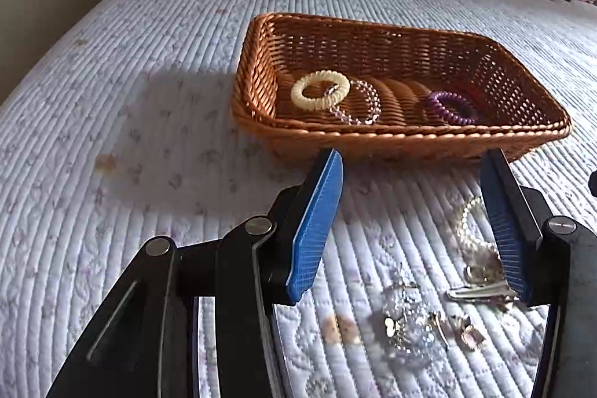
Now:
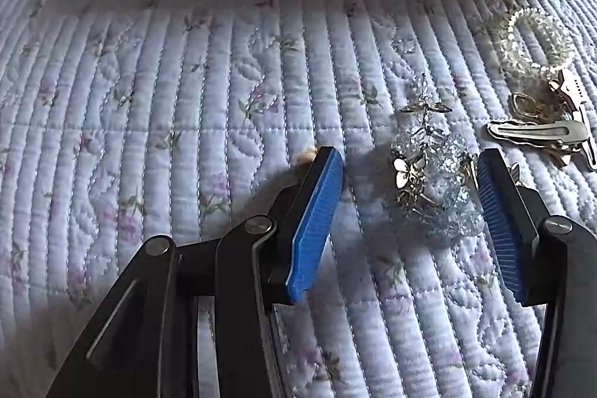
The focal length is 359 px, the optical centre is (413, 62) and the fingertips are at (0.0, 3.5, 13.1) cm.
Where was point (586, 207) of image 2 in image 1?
[526, 336]
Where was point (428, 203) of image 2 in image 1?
[408, 343]
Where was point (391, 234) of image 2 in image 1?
[386, 363]
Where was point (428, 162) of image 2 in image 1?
[407, 320]
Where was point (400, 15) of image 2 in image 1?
[383, 218]
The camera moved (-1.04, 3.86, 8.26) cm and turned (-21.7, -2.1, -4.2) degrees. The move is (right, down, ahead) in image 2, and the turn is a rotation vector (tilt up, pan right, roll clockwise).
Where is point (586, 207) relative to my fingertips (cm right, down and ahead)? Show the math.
In image 1: (526, 336)
Lens distortion: noticeable, but triangulation still works here
Corrected for the turn = (526, 336) rotated by (21.7, 2.1, 4.2) degrees = (507, 170)
Parallax in x = 507 - 586 = -79 px
Pixels from centre = 507 - 413 = 94 px
Depth = (focal length × move right - pixels from centre × move ahead) / parallax = (359 × (-1.04) - 94 × 8.26) / (-79) = (-373.36 - 776.44) / (-79) = -1149.8 / (-79) = 14.6 cm
Right of the camera ≈ 8.2 cm
Down from the camera ≈ 6.9 cm
From the fingertips = (right, down, depth) - fingertips = (8.2, 6.9, 14.6) - (0.0, 3.5, 13.1) = (8.2, 3.4, 1.5) cm
Between the fingers? no
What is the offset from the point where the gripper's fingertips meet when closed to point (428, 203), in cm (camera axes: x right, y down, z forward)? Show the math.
In image 1: (408, 343)
Lens distortion: too large to triangulate
Estimated depth ≈ 12.4 cm
Right of the camera ≈ 0.5 cm
Down from the camera ≈ 5.1 cm
From the fingertips = (right, down, depth) - fingertips = (0.5, 5.1, 12.4) - (0.0, 3.5, 13.1) = (0.5, 1.6, -0.7) cm
Between the fingers? maybe
